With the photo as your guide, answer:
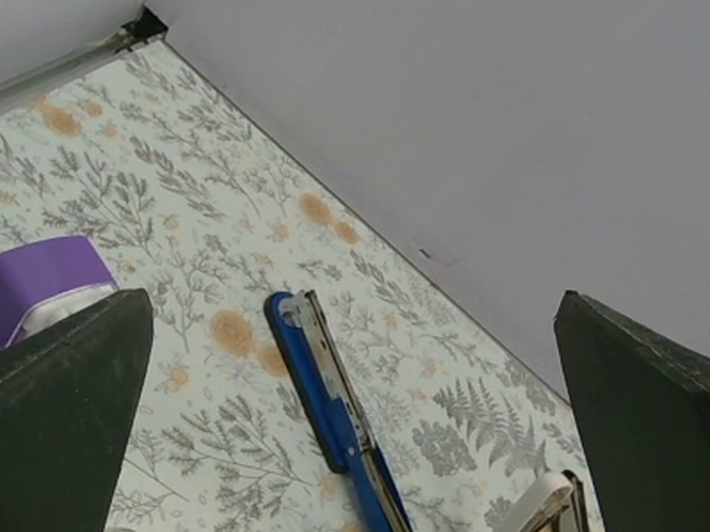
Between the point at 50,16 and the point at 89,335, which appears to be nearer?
the point at 89,335

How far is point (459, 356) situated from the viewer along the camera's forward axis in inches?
28.59

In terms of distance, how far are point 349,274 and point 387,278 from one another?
0.053 meters

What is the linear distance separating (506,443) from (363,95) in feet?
1.235

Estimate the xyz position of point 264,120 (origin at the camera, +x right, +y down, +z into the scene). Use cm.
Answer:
(-9.9, -16.0, 75.8)

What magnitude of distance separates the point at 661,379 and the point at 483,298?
2.306ft

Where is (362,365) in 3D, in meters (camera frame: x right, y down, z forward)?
(0.007, 0.088, 0.626)

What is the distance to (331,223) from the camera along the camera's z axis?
717 millimetres

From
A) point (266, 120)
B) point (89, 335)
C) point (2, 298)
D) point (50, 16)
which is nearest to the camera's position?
point (89, 335)

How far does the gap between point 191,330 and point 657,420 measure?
1.510ft

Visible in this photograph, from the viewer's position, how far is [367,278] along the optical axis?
2.305ft

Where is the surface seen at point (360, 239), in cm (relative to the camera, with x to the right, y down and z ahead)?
(0.6, -2.9, 73.6)

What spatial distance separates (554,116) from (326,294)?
0.914 feet

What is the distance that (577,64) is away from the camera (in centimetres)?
63.6

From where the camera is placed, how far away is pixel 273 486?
0.497 metres

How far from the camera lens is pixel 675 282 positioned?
717mm

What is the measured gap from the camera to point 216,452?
484mm

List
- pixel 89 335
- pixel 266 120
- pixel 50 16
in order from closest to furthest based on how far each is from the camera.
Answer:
pixel 89 335
pixel 50 16
pixel 266 120

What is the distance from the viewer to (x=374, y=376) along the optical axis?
629 mm

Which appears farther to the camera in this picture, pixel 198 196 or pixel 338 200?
pixel 338 200

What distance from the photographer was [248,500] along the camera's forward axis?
1.573ft

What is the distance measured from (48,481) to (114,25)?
0.693 meters

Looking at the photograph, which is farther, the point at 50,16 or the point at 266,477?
the point at 50,16
